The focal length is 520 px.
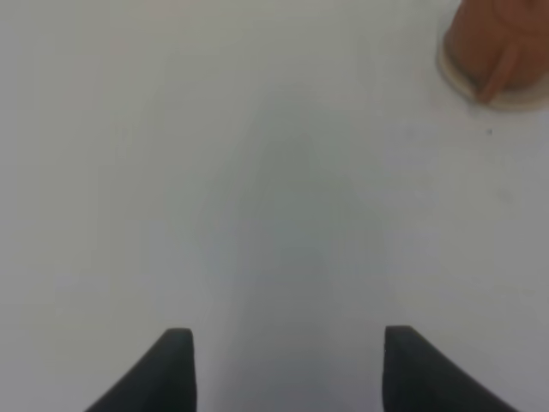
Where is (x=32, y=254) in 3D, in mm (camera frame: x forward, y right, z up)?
(382, -175, -36)

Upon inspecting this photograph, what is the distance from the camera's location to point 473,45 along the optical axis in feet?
1.354

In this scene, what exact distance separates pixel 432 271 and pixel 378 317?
2.03 inches

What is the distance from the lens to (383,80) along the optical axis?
0.439 metres

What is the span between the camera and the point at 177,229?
15.21 inches

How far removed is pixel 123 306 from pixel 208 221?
85 millimetres

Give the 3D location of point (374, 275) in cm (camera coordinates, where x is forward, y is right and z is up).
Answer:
(37.0, 7.1, -5.0)

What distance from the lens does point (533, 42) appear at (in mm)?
389

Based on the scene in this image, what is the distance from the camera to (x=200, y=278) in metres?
0.370

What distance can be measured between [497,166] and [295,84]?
17.3 centimetres

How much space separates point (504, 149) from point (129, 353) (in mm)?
315

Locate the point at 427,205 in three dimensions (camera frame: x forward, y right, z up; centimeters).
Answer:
(39.0, 11.5, -0.1)

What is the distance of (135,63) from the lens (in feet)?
1.492

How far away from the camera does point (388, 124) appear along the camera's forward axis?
1.380 feet

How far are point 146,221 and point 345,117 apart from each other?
178 millimetres

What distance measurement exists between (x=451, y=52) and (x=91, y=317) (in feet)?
1.148

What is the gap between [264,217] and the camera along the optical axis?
15.32 inches

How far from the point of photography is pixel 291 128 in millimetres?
421
